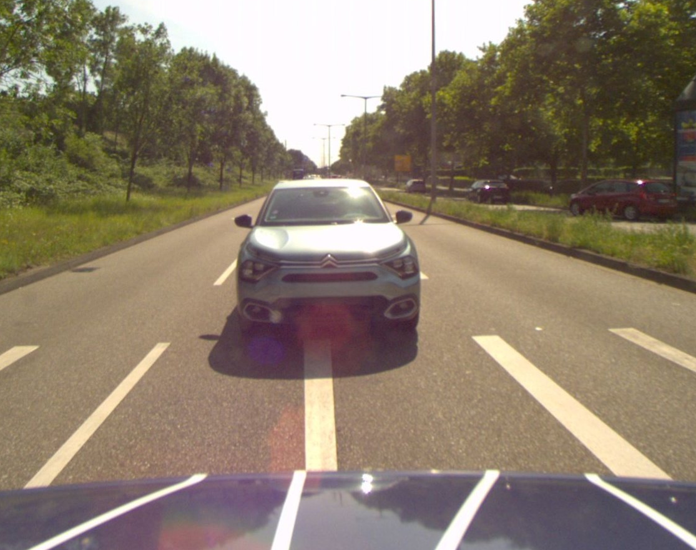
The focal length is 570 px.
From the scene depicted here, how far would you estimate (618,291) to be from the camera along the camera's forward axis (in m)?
8.24

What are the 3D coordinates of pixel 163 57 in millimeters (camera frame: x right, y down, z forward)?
(-8742, -10112, 24703)

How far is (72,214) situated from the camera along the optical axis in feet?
64.4

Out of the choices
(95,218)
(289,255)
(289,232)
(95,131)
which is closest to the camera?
(289,255)

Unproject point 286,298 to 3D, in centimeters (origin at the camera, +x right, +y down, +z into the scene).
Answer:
(-57, 18, 505)

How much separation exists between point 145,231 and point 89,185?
12.1 metres

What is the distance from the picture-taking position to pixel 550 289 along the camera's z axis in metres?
8.25

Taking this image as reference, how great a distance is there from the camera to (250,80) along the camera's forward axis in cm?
5277

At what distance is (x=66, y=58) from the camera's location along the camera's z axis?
43.9ft

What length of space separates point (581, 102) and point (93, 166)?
28035mm

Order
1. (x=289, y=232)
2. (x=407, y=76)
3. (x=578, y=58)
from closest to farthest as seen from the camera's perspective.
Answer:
(x=289, y=232), (x=578, y=58), (x=407, y=76)

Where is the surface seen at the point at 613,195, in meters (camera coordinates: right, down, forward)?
(9.56, -3.02, 21.48)

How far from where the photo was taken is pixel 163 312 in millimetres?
7387

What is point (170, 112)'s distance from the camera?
79.9 feet

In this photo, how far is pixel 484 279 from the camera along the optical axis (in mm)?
9198

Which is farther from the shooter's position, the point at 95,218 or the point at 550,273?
the point at 95,218

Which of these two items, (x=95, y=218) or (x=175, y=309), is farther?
(x=95, y=218)

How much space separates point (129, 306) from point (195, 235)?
971 cm

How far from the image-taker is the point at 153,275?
1020 centimetres

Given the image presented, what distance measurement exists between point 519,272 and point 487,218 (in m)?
6.79

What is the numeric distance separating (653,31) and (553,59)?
4216 millimetres

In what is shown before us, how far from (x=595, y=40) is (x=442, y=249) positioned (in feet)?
65.8

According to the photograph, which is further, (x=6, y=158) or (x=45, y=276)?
(x=6, y=158)
